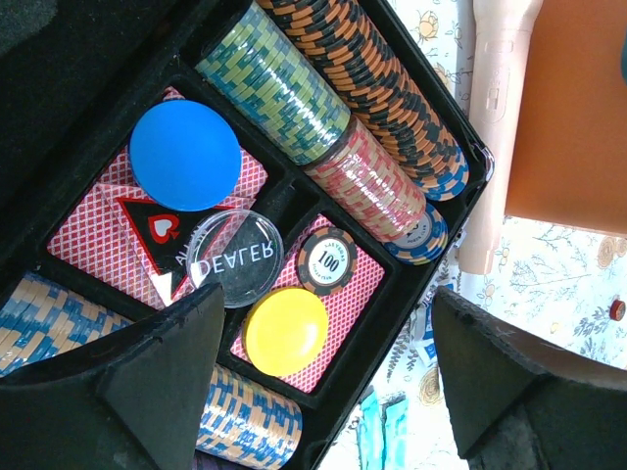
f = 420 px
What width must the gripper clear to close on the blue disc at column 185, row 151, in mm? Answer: approx. 49mm
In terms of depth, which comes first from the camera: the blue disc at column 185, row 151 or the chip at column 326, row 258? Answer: the blue disc
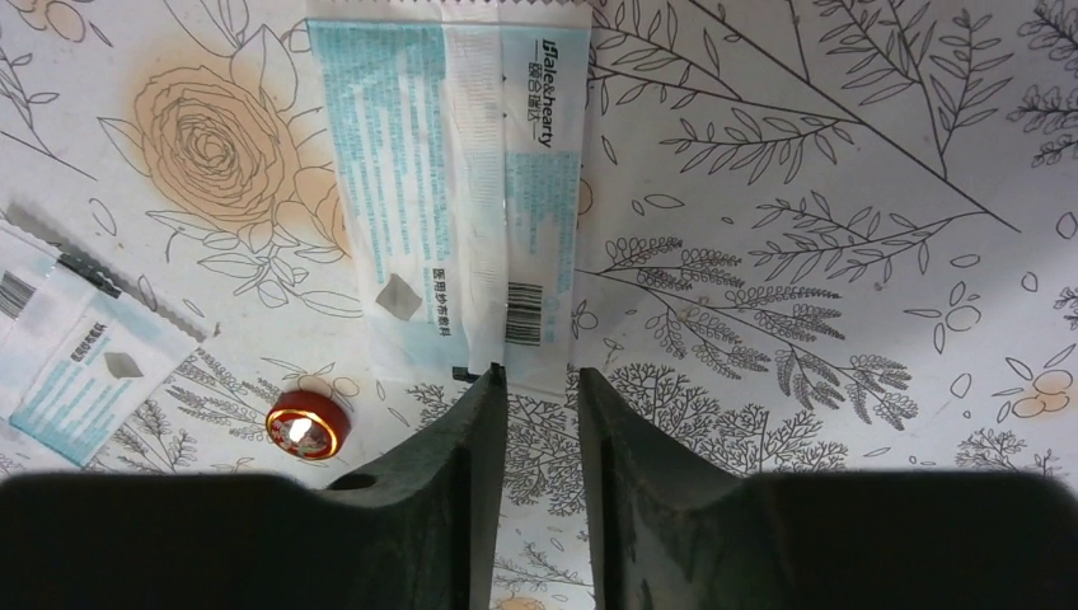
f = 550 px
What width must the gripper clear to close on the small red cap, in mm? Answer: approx. 25mm
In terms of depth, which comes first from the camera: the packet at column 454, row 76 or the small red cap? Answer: the packet
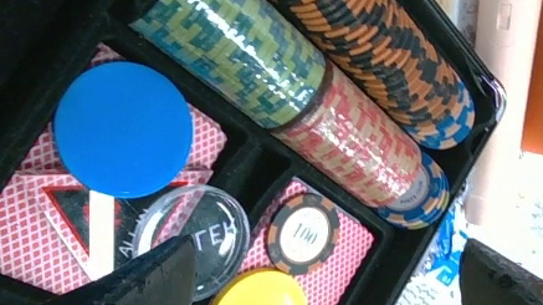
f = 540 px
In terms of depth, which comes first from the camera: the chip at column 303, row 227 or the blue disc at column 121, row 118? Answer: the blue disc
